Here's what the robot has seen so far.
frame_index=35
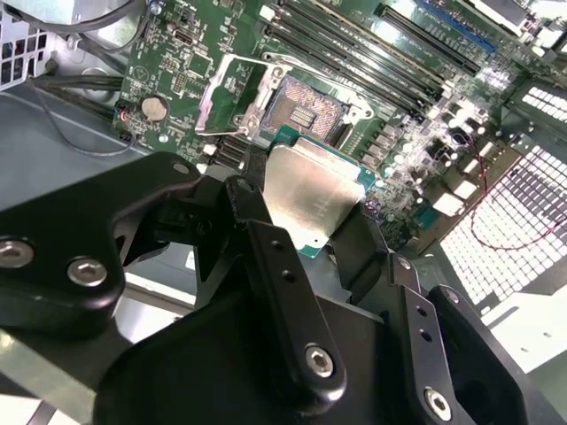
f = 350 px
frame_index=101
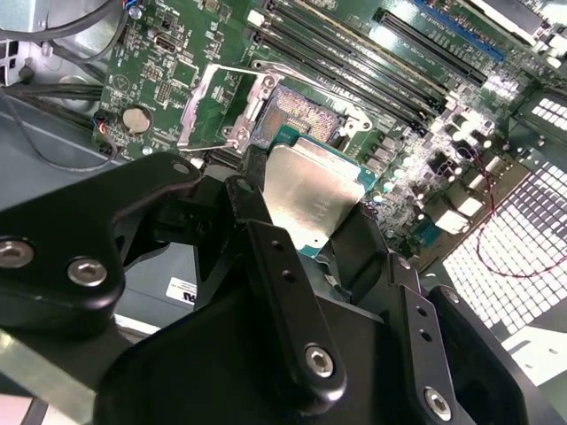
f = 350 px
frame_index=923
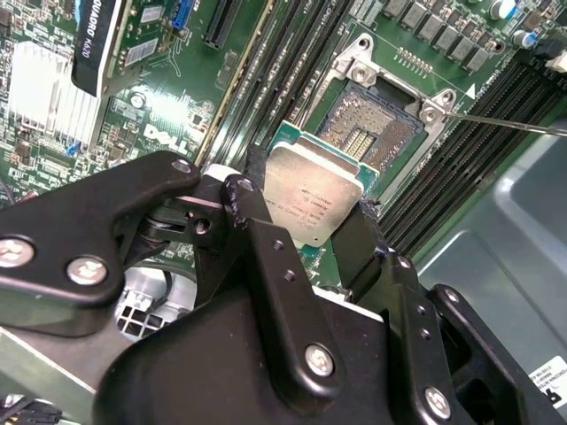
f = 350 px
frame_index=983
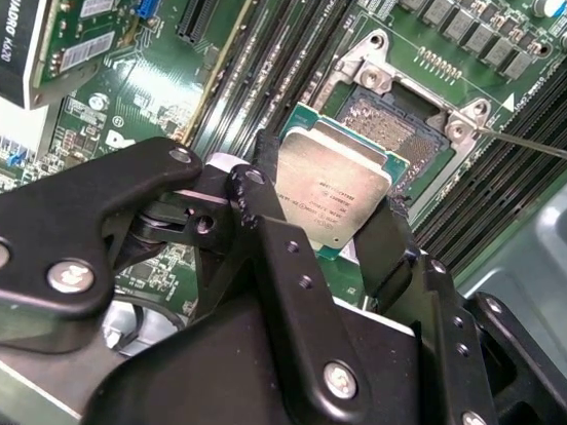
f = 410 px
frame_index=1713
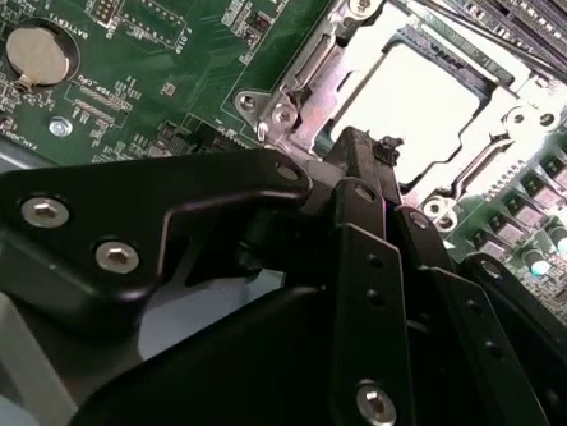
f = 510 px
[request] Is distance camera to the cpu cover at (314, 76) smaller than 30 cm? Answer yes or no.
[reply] Yes
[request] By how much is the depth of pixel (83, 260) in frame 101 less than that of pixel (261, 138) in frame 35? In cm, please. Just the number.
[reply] 24.3
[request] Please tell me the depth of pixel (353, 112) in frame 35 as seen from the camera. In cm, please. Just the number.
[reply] 29.0
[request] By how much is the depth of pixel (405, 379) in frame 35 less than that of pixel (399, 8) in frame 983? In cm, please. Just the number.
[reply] 8.6
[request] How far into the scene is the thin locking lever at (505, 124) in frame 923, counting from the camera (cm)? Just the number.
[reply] 15.3
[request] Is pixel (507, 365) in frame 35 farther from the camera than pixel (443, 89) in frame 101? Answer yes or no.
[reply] No
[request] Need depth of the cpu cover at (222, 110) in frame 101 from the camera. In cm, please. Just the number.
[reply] 26.9
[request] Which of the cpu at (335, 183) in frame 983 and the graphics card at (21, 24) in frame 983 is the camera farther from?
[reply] cpu
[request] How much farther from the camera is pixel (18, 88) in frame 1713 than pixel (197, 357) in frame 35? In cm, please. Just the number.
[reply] 12.1
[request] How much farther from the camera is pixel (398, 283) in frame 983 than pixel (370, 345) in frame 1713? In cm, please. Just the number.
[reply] 5.1
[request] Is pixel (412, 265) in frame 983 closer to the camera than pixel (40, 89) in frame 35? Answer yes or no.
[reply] Yes
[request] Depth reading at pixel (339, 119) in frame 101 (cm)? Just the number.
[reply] 27.0
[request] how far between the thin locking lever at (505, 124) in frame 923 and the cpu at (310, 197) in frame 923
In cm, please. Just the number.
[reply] 9.3
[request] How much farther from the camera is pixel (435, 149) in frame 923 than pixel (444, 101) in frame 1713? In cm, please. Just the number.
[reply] 3.9
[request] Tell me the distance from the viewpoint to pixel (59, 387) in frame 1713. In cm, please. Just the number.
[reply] 6.7
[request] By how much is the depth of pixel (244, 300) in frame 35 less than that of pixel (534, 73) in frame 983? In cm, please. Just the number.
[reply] 8.8
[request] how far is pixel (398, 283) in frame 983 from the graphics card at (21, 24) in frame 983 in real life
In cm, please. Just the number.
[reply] 12.3
